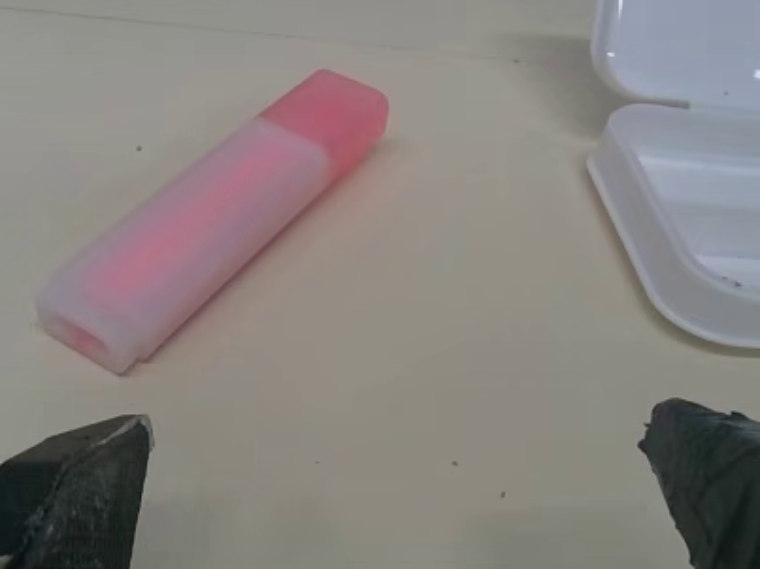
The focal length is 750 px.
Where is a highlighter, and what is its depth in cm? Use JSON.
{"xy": [214, 217], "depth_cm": 16.9}
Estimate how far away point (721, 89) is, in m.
0.239
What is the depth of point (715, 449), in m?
0.085
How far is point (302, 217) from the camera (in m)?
0.195
